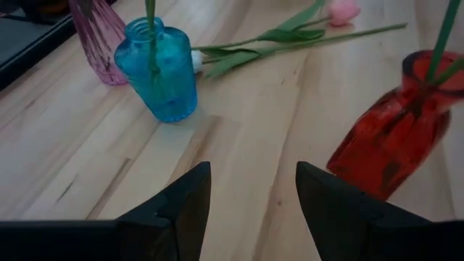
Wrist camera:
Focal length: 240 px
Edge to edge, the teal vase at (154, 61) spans 6.8 centimeters.
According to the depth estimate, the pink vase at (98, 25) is 27.0 centimeters from the camera.
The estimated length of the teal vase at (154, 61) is 10.4 centimeters.
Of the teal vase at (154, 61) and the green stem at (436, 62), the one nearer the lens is the green stem.
